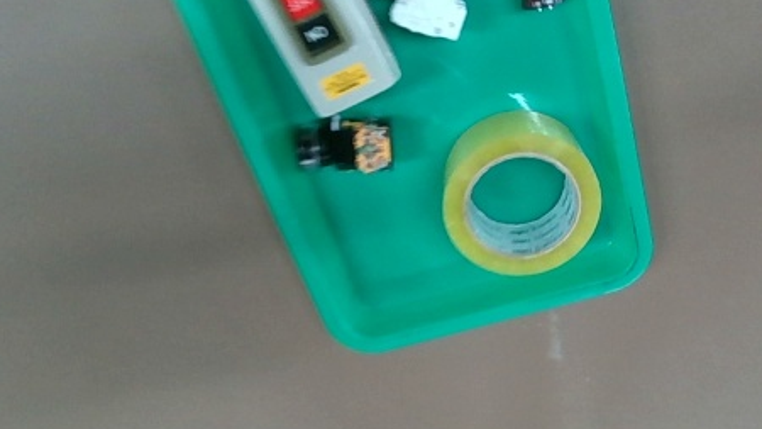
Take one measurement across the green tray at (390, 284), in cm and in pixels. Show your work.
Physical size ≈ 26.5 cm
Edges: (245, 154), (616, 39)
Apparent size = sqrt((616 - 245)^2 + (154 - 39)^2) = 388 px
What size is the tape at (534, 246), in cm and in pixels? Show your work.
Physical size ≈ 11.7 cm
Edges: (522, 112), (522, 273)
Apparent size = 273 - 112 = 161 px
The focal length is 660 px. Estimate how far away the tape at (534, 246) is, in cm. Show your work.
Distance = focal length * physical size / apparent size = 660 * 11.7 / 161 = 48.0 cm
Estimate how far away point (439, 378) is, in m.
0.588
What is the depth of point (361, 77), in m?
0.418
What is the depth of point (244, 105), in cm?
44.6
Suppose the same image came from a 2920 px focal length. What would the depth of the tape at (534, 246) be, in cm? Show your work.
Distance = focal length * physical size / apparent size = 2920 * 11.7 / 161 = 212.2 cm
